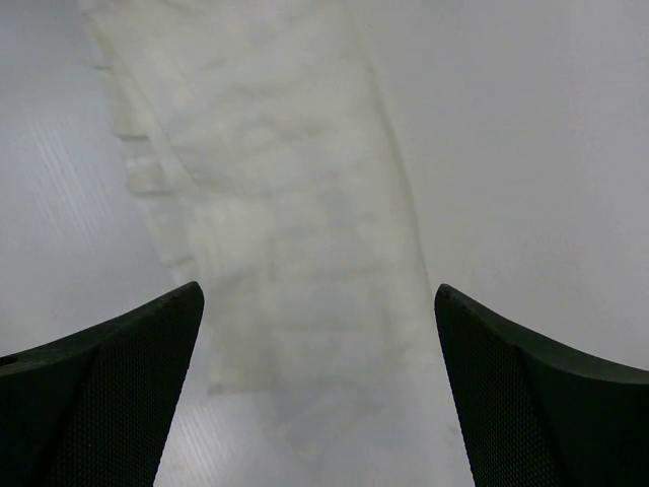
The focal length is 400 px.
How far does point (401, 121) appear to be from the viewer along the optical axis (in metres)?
0.340

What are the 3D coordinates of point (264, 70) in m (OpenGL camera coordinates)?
(-0.056, 0.136, -0.317)

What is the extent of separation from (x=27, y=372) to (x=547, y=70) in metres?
0.415

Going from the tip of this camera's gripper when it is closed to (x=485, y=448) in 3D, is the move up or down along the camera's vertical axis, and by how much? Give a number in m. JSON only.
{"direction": "down", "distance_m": 0.033}

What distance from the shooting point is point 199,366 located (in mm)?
344

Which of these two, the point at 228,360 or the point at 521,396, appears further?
the point at 228,360

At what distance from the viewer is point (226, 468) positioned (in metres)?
0.361

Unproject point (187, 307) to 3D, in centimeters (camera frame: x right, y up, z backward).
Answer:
(-4.9, -2.2, -13.2)

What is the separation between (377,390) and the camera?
372 mm

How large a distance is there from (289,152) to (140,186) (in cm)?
12.1

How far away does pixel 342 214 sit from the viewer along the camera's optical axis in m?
0.342

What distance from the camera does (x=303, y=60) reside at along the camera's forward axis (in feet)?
1.052

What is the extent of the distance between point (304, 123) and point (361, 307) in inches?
6.58

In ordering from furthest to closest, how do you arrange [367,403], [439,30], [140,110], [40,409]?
[367,403]
[439,30]
[140,110]
[40,409]

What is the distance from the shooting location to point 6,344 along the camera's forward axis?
1.045 ft

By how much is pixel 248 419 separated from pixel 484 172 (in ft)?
1.009

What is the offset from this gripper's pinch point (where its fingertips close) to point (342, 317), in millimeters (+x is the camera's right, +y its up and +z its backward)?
(14, -49, -208)

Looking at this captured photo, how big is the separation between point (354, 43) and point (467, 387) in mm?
296

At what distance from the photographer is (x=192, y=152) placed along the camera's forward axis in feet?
1.026

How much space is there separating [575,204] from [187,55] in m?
0.368

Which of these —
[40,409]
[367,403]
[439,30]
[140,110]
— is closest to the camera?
[40,409]

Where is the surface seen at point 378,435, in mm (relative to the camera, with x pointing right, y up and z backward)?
(43, -187, -379)

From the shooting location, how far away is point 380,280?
1.172ft

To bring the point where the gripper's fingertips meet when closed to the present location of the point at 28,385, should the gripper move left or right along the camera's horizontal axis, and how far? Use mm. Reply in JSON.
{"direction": "left", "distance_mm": 44}

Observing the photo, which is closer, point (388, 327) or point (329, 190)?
point (329, 190)

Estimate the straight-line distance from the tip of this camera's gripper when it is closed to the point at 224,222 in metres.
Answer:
0.194

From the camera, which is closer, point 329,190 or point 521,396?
point 521,396
